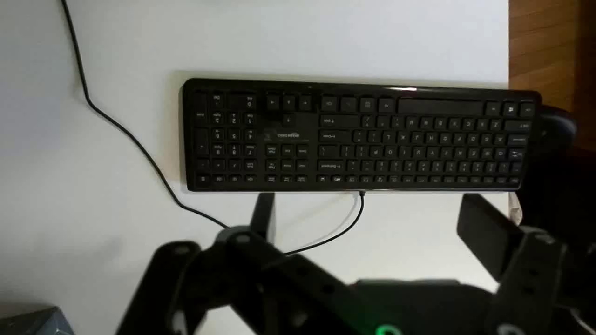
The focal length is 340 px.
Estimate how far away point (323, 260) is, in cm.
51.1
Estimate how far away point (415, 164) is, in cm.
44.9
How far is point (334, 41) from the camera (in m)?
0.403
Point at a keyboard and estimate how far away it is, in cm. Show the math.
Position in the image: (282, 135)
Opposite edges: (184, 134), (535, 134)
Span in the image = 535 − 184 = 351 px
Actual span ≈ 45.5 cm
Depth = focal length × actual span / span in the image = 340 × 45.5 / 351 = 44.1 cm
